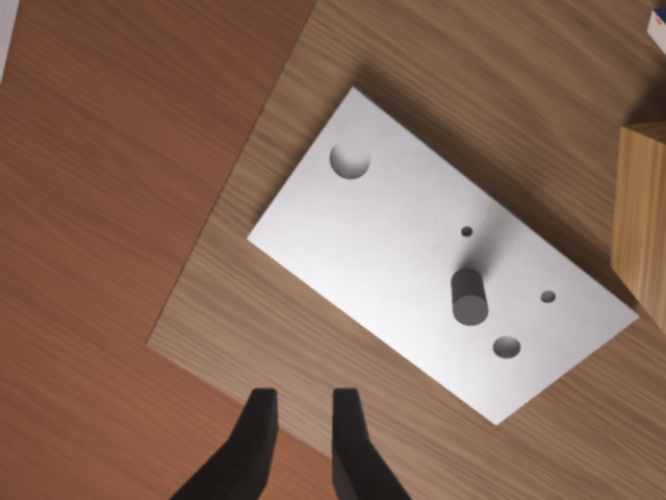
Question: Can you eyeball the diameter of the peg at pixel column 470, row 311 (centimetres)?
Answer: 1.6

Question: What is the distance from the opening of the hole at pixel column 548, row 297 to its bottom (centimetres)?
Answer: 0.4

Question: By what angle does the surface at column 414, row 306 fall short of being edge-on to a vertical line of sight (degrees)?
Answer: 90

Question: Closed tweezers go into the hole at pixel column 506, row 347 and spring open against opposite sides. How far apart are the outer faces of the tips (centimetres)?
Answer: 1.5

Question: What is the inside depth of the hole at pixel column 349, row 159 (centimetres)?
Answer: 0.4

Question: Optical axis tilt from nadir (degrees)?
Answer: 26

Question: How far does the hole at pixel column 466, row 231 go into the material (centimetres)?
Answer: 0.7

